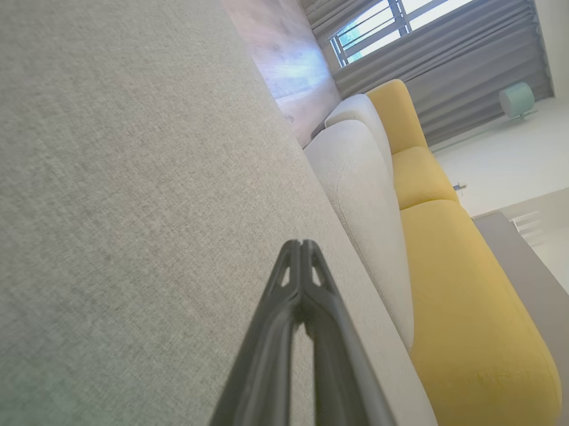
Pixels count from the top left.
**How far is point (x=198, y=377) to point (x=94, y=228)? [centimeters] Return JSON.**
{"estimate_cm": 9.6}

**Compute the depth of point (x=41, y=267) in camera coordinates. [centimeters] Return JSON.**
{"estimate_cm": 11.9}

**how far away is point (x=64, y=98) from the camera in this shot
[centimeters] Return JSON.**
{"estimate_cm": 15.1}

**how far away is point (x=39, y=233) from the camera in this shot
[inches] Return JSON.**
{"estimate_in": 4.8}

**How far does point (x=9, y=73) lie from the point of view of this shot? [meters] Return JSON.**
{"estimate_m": 0.135}

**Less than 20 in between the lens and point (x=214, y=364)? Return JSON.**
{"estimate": true}

